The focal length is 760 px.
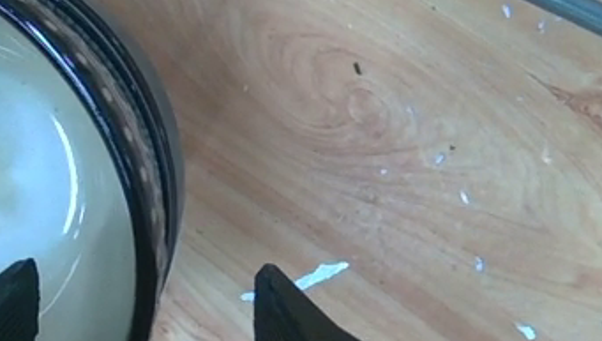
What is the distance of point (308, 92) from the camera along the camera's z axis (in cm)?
22.7

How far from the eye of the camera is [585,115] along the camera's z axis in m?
0.233

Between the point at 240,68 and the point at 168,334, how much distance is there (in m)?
0.087

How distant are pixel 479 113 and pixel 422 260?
0.046 m

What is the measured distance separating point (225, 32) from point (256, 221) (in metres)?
0.057

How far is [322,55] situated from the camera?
0.225 meters

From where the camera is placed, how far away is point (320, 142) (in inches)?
9.03

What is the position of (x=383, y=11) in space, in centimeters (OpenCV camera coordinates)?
(2.3, -4.5, 22.4)

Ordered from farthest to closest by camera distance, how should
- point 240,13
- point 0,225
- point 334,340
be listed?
1. point 240,13
2. point 0,225
3. point 334,340

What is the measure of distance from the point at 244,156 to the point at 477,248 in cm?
7.5

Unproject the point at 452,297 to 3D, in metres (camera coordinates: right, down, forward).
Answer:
(0.045, 0.039, 0.241)

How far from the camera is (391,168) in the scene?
0.762 ft

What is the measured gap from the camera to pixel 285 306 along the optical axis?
118 millimetres

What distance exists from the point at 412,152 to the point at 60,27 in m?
0.123

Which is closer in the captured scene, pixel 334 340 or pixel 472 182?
pixel 334 340

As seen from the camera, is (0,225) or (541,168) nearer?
(0,225)

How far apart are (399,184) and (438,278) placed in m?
0.032

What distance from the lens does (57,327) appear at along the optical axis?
155mm

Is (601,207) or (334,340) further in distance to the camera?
(601,207)

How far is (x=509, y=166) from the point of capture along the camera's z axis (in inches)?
9.22

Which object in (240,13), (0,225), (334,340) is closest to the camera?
(334,340)

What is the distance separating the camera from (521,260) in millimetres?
240

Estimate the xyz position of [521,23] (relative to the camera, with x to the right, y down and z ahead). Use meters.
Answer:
(0.061, -0.041, 0.226)
